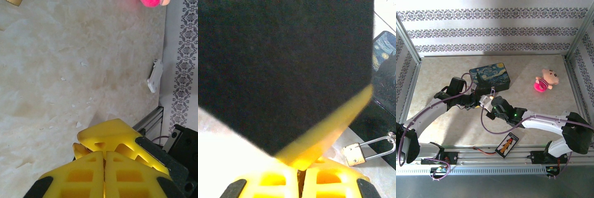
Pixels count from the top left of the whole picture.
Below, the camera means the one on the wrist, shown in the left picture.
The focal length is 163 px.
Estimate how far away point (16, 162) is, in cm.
22.7
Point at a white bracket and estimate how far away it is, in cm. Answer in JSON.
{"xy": [155, 76], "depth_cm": 54.0}
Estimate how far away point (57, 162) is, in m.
0.29
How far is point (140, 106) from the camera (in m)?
0.54
